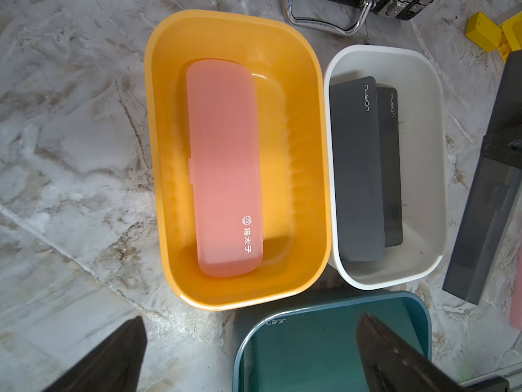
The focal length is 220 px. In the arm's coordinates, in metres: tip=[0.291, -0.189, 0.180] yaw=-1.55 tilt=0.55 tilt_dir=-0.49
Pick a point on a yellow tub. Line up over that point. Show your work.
Yellow tub: pixel (153, 136)
Spot straight below the gripper: (212, 256)
Gap right in the picture ~ -0.051 m
Gap up in the picture ~ 0.103 m
Picture right, in the arm's axes = (cos(yaw), sin(yaw)) = (cos(-1.55), sin(-1.55)) = (0.021, -1.000)
Picture up, in the arm's axes = (-sin(yaw), cos(yaw)) = (1.000, 0.021)
Move = gap right * picture right + gap up * picture up = -0.051 * (0.021, -1.000) + 0.103 * (1.000, 0.021) = (0.102, 0.053) m
New position = tip + move = (0.291, -0.189) + (0.102, 0.053) = (0.393, -0.136) m
Length of the move = sqrt(0.102**2 + 0.053**2) = 0.115 m
Lined up to begin with (within 0.02 m)? 0.115 >= 0.02, so no
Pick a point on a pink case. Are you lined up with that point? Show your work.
Pink case: pixel (224, 169)
Spot straight below the gripper: (212, 256)
Gap right in the picture ~ 0.013 m
Gap up in the picture ~ 0.086 m
Picture right, in the arm's axes = (cos(yaw), sin(yaw)) = (cos(-1.55), sin(-1.55)) = (0.021, -1.000)
Picture up, in the arm's axes = (-sin(yaw), cos(yaw)) = (1.000, 0.021)
Move = gap right * picture right + gap up * picture up = 0.013 * (0.021, -1.000) + 0.086 * (1.000, 0.021) = (0.086, -0.011) m
New position = tip + move = (0.291, -0.189) + (0.086, -0.011) = (0.377, -0.200) m
Length of the move = sqrt(0.086**2 + (-0.011)**2) = 0.087 m
Lined up (within 0.02 m)? 0.087 >= 0.02, so no
